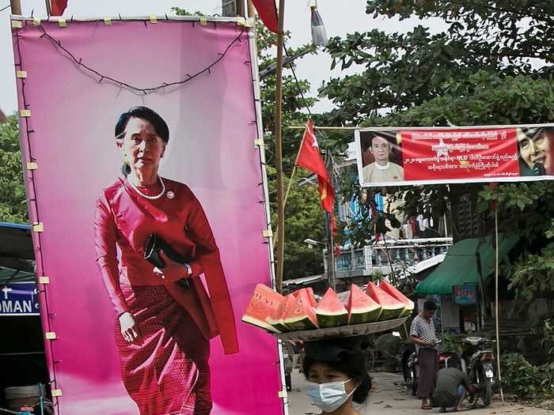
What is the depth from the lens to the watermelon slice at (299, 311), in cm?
368.9
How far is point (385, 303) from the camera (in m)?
3.875
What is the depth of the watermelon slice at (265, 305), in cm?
430.9
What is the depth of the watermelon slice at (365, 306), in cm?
374.6
